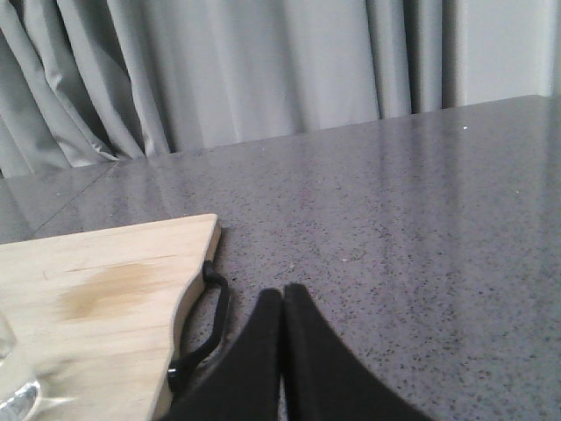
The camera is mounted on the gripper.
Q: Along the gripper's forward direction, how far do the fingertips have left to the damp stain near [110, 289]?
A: about 15.7 centimeters
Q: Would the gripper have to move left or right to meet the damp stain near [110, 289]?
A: left
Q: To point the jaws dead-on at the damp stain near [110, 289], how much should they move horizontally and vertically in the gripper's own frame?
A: 11.6 centimeters left and 8.9 centimeters down
